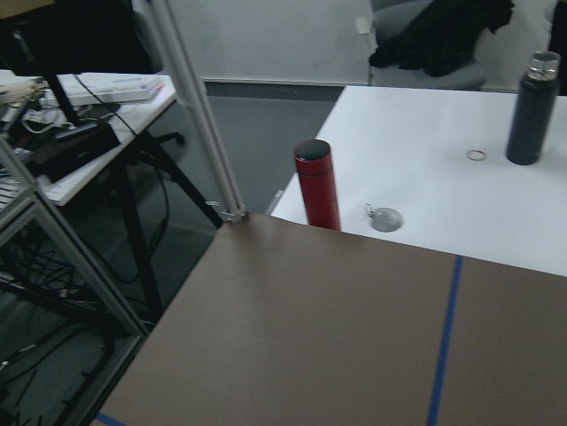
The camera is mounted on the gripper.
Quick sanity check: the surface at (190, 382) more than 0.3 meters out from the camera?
Yes

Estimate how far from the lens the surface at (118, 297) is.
Roughly 1.216 meters

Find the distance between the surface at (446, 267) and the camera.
Roughly 0.674 meters

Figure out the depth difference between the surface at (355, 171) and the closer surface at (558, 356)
Roughly 0.446 meters

